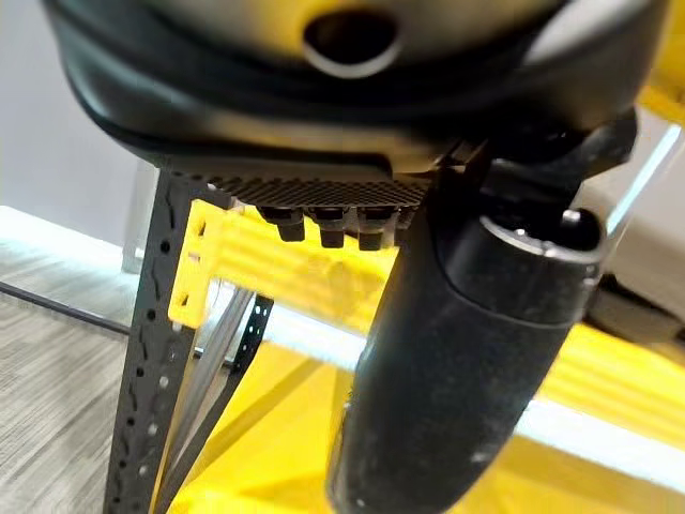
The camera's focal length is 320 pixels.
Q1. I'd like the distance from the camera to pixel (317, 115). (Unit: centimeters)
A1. 4 cm

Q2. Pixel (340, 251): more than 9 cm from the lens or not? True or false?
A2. true

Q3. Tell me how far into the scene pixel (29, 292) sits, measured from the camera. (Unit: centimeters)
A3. 91 cm

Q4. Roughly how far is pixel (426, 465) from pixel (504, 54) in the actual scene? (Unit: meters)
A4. 0.07 m

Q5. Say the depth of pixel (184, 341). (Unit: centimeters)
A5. 28 cm

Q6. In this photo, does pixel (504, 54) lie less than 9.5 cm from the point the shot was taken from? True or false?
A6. true

